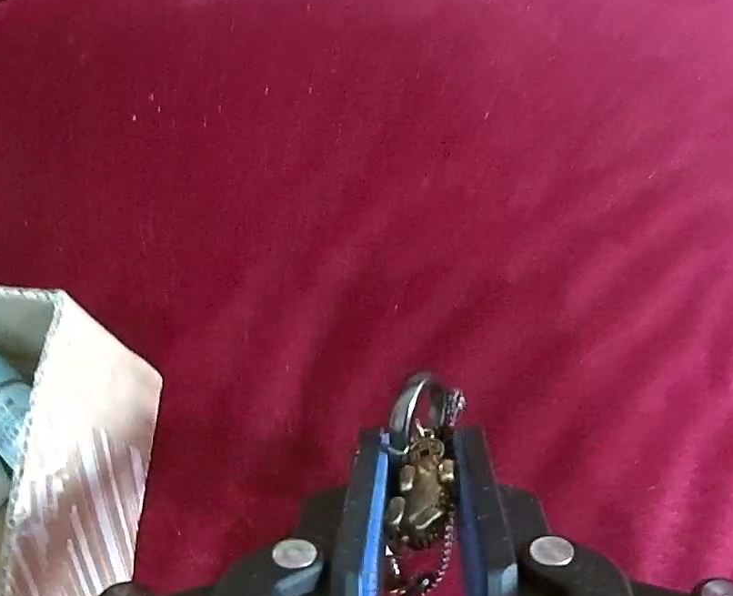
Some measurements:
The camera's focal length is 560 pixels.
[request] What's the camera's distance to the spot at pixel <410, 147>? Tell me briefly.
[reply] About 23.2 centimetres from the camera.
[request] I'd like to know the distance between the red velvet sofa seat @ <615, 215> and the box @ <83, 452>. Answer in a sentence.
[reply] I get 20.7 centimetres.
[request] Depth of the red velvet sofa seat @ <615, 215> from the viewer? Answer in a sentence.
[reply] The red velvet sofa seat @ <615, 215> sits about 20.6 centimetres away.
